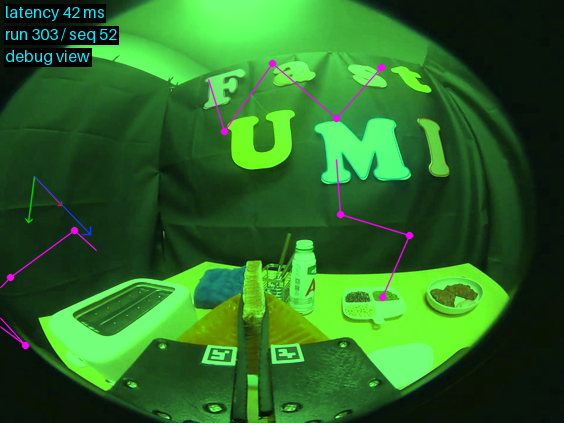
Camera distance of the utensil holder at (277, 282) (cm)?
It's about 44.8 centimeters away.
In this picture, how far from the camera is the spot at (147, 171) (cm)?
Roughly 84.7 centimeters from the viewpoint.
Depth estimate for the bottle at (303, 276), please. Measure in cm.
I'd estimate 37.8 centimeters.
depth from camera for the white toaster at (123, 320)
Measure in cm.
Roughly 11.9 centimeters from the viewpoint.
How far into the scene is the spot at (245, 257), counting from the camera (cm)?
79.7 centimeters.
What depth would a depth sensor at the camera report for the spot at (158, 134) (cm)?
I'd say 90.0 centimeters.
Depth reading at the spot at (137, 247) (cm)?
Roughly 77.3 centimeters.
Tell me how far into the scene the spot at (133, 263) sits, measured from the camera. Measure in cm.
Approximately 73.8 centimeters.
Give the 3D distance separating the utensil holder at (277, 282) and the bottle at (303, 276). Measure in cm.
Around 10.2 centimeters.
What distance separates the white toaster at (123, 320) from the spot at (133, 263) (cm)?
It's about 86.8 centimeters.
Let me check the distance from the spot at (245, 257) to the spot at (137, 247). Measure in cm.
58.7 centimeters or so.
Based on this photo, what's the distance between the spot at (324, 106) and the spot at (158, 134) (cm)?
About 94.0 centimeters.
